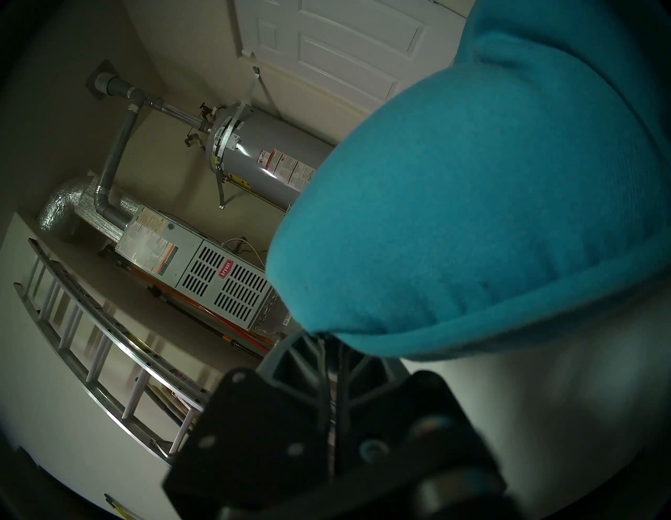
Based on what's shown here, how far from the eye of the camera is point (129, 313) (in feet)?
4.508

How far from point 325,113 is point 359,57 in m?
0.540

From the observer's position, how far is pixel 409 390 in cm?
6.9

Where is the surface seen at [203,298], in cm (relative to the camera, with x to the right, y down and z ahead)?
(-76.4, 23.8, 144.2)

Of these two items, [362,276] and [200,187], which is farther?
[200,187]

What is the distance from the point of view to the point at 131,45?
5.229 feet

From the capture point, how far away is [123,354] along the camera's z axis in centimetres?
127.7

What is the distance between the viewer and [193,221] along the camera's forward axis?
7.160 ft

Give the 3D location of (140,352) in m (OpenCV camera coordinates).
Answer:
(-0.946, 0.458, 1.107)

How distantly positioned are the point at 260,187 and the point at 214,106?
3.738 feet

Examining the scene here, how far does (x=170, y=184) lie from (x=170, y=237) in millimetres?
1070

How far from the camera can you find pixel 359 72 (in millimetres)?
1341

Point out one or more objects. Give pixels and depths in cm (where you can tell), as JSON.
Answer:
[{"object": "grey water heater", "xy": [268, 160]}, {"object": "grey furnace", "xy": [204, 276], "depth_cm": 145.8}]

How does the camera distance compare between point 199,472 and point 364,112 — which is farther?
point 364,112

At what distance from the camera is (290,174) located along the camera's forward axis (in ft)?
5.792

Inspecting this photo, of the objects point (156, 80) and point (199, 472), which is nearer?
point (199, 472)

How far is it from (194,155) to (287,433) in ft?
9.094

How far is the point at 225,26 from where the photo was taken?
1307 mm
